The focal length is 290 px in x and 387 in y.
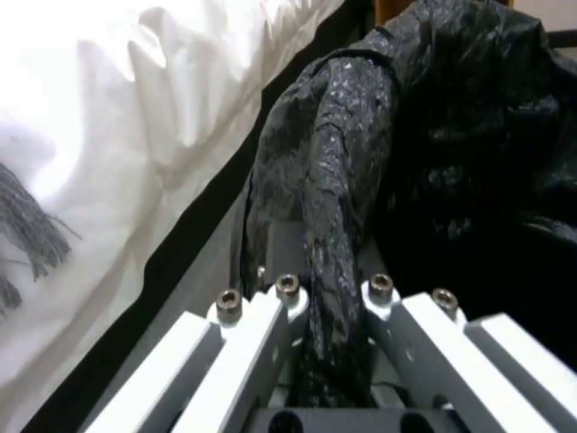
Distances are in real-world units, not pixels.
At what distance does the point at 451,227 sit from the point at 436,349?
0.141m

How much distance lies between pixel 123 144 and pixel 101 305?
12.6cm

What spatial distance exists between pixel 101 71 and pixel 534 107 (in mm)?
329

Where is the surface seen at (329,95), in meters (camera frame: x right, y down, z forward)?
(0.017, -0.036, 0.118)

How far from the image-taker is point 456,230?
191 millimetres

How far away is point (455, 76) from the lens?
15.3cm

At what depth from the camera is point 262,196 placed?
14.0 centimetres

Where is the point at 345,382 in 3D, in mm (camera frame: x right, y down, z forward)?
(18, 38, 88)

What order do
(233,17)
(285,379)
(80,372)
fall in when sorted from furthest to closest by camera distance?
(233,17) → (80,372) → (285,379)

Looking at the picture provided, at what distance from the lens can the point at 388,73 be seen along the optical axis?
12.8 centimetres

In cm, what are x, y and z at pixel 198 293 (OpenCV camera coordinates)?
(-14.1, 9.4, 46.8)

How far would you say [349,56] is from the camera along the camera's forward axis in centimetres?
13.0

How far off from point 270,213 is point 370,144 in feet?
0.166

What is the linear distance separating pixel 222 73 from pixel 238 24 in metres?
0.062

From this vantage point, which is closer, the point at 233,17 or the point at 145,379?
the point at 145,379

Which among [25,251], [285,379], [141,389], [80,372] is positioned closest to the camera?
[141,389]

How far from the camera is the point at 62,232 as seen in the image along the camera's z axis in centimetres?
24.0

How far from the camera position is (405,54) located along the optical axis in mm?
134

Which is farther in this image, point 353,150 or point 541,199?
point 541,199

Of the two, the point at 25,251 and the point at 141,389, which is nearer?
the point at 141,389

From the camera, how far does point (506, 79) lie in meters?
0.155

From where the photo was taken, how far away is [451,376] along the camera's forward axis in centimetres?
6.7

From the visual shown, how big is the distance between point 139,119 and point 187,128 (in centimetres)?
6.5
